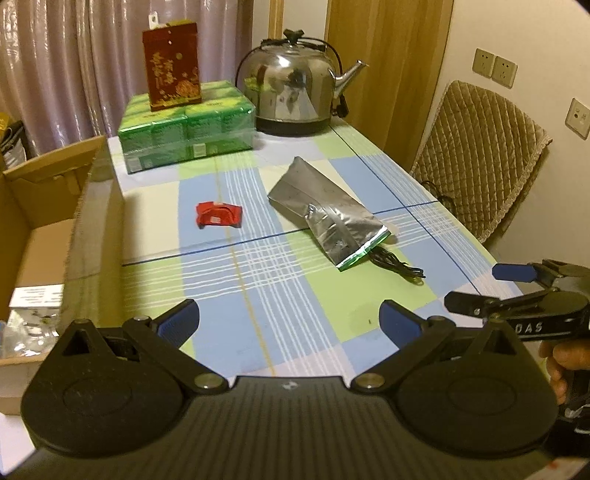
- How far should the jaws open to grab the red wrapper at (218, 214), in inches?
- 1.3 in
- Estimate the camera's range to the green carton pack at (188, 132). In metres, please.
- 0.457 m
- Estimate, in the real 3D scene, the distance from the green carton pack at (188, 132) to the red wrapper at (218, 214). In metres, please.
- 0.198 m
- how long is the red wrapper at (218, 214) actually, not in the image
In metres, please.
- 0.066 m
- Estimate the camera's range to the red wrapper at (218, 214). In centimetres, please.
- 37.8 cm
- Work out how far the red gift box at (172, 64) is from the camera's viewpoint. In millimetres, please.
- 399 mm
